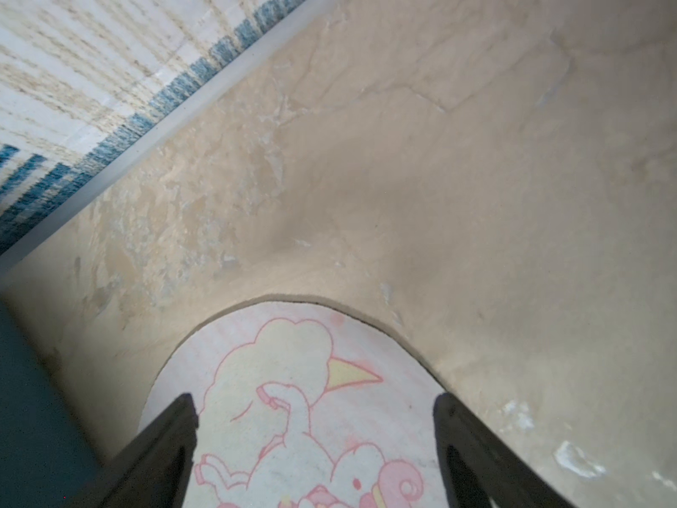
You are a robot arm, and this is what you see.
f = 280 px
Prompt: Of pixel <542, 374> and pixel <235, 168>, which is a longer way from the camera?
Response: Pixel <235, 168>

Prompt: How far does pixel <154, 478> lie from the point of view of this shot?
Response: 0.069 meters

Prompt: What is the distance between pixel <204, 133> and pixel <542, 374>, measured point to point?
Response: 0.202 meters

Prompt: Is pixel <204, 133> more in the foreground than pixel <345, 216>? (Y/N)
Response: N

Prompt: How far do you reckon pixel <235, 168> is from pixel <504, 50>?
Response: 0.140 meters

